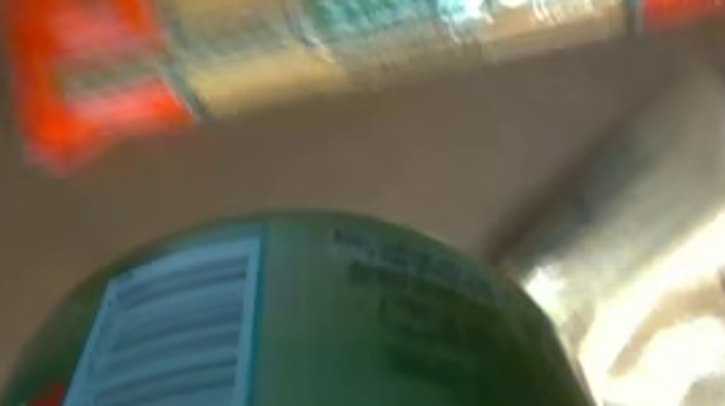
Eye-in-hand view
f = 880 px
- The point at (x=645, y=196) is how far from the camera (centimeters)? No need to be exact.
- 35 cm
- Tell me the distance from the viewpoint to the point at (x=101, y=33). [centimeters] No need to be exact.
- 34 cm
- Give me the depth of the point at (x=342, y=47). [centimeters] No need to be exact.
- 34 cm
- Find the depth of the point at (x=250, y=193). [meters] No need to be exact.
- 0.37 m
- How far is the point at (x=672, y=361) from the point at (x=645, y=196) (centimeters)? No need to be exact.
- 6 cm
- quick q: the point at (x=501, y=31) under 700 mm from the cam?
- yes
